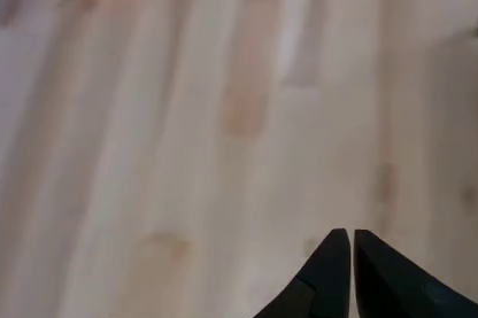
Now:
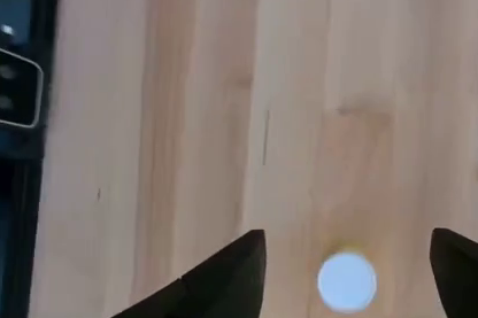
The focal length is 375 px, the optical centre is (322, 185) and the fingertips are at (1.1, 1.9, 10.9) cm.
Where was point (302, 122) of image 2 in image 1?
[121, 244]
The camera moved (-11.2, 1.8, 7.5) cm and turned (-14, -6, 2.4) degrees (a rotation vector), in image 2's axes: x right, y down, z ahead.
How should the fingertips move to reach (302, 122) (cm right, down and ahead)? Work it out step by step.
In image 1: (121, 244)
Lens distortion: small
Corrected for the turn = (121, 244) rotated by (14, 6, -2.4) degrees = (171, 158)
Shift in x = 171 − 302 = -131 px
Pixels from centre = 171 − 322 = -151 px
Depth = (focal length × move right − pixels from centre × move ahead) / shift = (375 × (-11.2) − (-151) × 7.5) / (-131) = (-4200 − (-1132.5)) / (-131) = -3067.5 / (-131) = 23.4 cm
Right of the camera = (x − centre x) × depth / focal length = (302 − 322) × 23.4 / 375 = -1.2 cm
Down from the camera = (y − centre y) × depth / focal length = (122 − 185) × 23.4 / 375 = -3.9 cm
From the fingertips = (right, down, depth) − fingertips = (-1.2, -3.9, 23.4) − (1.1, 1.9, 10.9) = (-2.3, -5.8, 12.5) cm
If I closed now, would that point be between the fingertips? no
